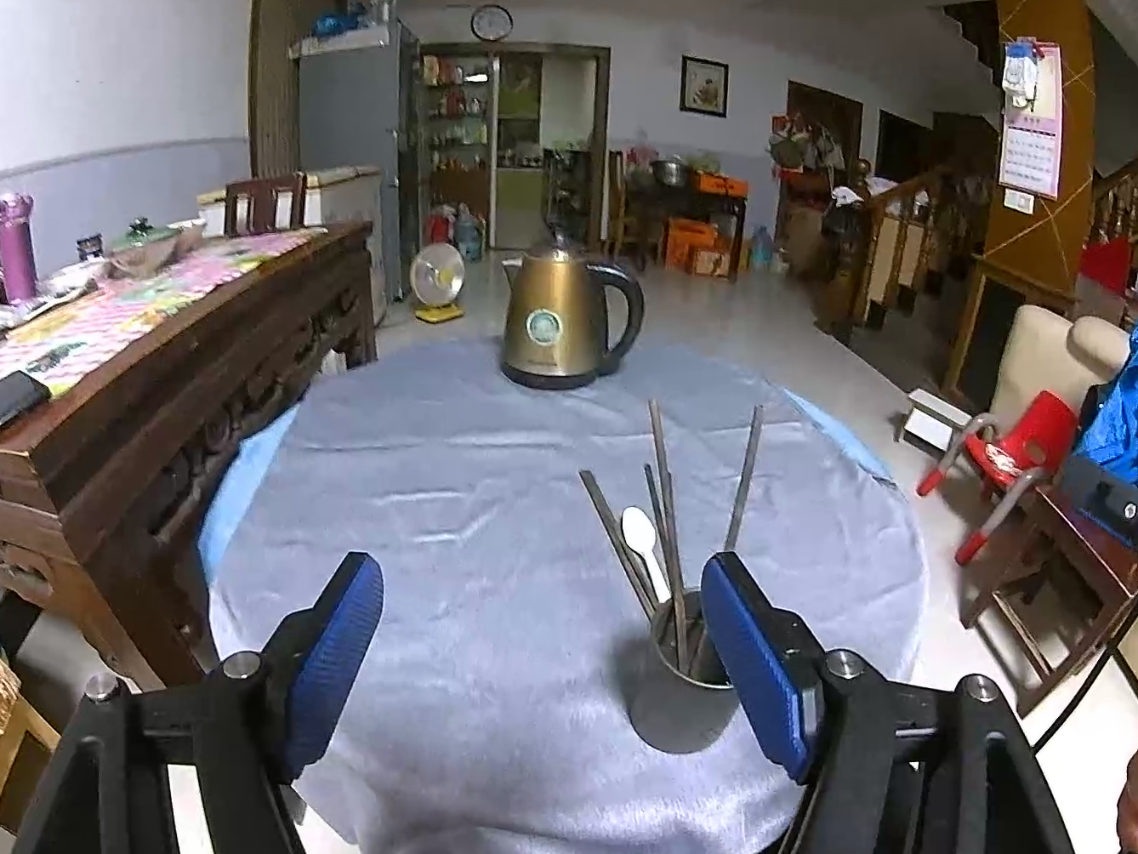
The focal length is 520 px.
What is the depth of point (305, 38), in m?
2.341
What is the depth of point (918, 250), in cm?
247.3
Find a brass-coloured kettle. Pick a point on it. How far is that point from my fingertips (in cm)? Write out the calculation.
Where the fingertips would meet: pixel (536, 559), depth ≈ 13.1 cm
Brass-coloured kettle: pixel (560, 309), depth ≈ 71.3 cm
Ahead = object depth − fingertip depth = 71.3 − 13.1 = 58.2 cm
Right of the fingertips ≈ 3.2 cm
Down from the fingertips ≈ -19.3 cm
Total distance = √(ahead² + right² + down²) = √(58.2² + 3.2² + (-19.3)²) = 61.4 cm
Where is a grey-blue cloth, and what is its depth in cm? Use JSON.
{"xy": [484, 747], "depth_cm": 29.6}
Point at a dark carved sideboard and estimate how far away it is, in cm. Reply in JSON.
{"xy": [92, 467], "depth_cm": 32.4}
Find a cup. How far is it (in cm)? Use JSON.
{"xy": [677, 712], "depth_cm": 26.4}
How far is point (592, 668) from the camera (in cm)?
35.4
